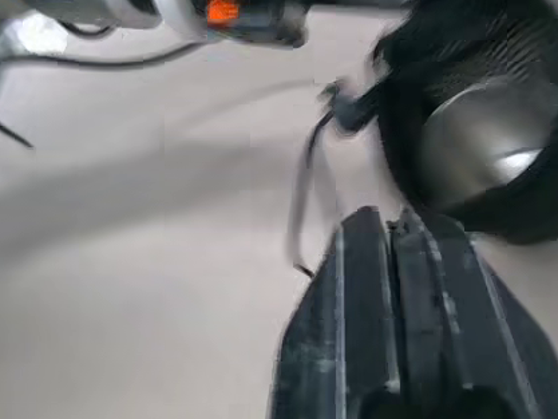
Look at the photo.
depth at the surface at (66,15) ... 0.24 meters
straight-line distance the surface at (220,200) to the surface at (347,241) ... 0.23 meters
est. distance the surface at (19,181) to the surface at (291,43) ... 0.23 meters
